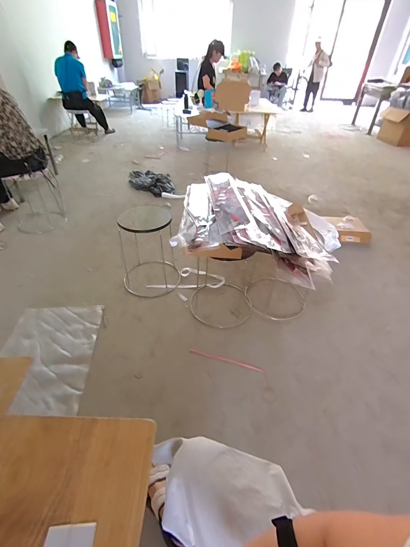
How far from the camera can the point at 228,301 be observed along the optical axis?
1549 millimetres

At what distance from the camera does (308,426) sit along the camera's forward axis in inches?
41.18

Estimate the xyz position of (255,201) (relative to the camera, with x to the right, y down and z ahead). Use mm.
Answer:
(231, -330, 1242)

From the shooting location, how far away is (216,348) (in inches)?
53.21

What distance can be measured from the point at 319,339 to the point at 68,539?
1296 millimetres

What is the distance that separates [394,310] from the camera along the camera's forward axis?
158.9 cm

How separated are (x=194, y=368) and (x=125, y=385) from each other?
0.31 meters

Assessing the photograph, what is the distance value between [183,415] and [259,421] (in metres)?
0.32

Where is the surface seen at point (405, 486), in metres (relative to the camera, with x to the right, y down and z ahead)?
(0.692, 0.735, 0.928)

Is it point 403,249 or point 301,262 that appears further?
point 403,249

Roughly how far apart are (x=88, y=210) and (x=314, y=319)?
202.1cm

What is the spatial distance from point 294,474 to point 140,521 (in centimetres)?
70.0

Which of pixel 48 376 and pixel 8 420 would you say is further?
pixel 48 376

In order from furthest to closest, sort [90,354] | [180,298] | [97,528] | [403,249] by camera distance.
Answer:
1. [403,249]
2. [180,298]
3. [90,354]
4. [97,528]

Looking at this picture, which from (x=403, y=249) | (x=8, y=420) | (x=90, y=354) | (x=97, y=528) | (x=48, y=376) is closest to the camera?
(x=97, y=528)

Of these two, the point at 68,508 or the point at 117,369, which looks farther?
the point at 117,369

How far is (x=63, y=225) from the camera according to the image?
224.4 cm

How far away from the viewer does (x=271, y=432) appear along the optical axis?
40.59 inches

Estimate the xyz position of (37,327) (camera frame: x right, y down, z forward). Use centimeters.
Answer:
(-86.4, 28.0, 138.7)

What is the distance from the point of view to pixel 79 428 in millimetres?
558

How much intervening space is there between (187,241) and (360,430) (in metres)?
1.00

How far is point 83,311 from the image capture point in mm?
1487

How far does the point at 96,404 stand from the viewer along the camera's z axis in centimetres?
113.4
